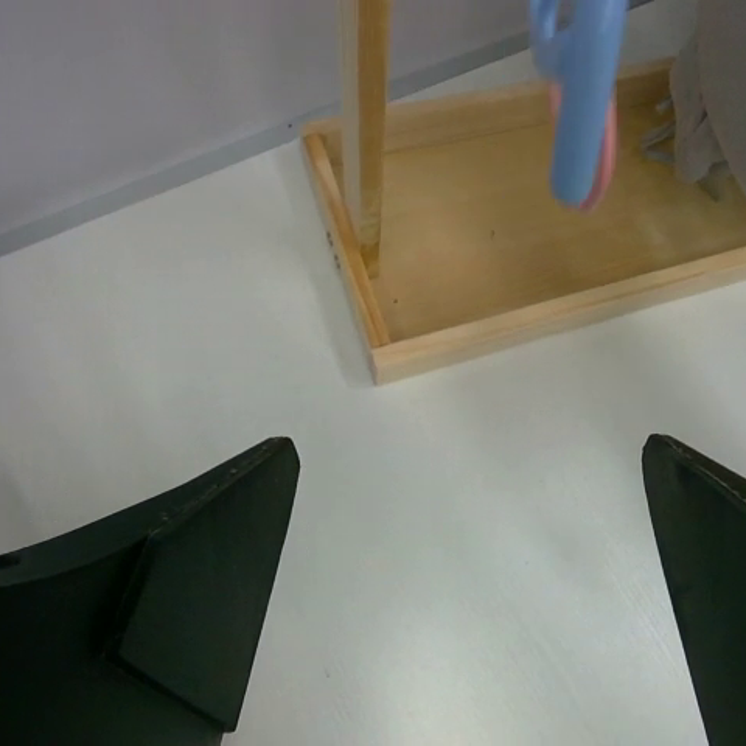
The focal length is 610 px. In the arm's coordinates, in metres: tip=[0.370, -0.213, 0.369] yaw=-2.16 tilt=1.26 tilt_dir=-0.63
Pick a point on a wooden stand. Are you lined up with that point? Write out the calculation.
Wooden stand: at (484, 268)
Going straight down, the gripper lands at: (407, 565)
Offset right in the picture ≈ 0.058 m
Offset up in the picture ≈ 0.260 m
Picture right, in the arm's axes = (cos(yaw), sin(yaw)) = (cos(-2.16), sin(-2.16)) = (-0.556, -0.831)
Picture up, in the arm's axes = (-sin(yaw), cos(yaw)) = (0.831, -0.556)
Move = offset right × picture right + offset up × picture up = 0.058 × (-0.556, -0.831) + 0.260 × (0.831, -0.556) = (0.184, -0.193) m
New position = tip + move = (0.370, -0.213) + (0.184, -0.193) = (0.554, -0.406) m
Distance to move = √(0.184² + (-0.193)²) = 0.267 m
Lined up (within 0.02 m)? 0.267 ≥ 0.02, so no
